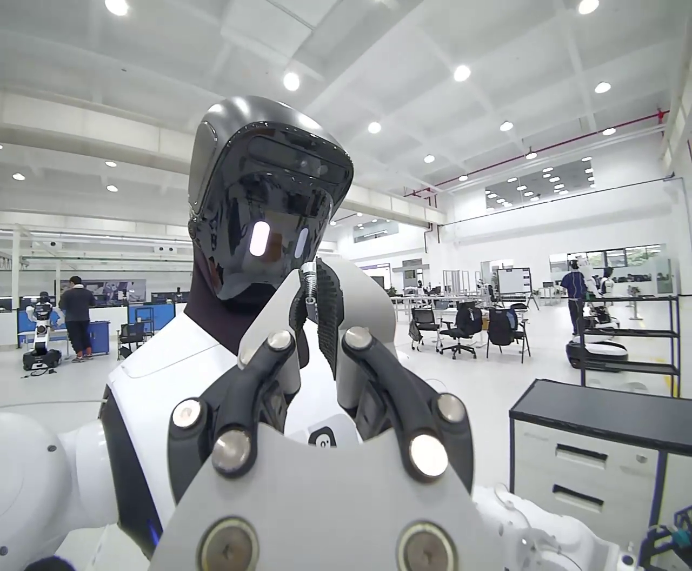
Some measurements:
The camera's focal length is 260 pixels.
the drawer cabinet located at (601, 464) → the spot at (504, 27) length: 425 centimeters
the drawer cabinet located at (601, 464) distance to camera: 60 centimeters
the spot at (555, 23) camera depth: 265 centimeters
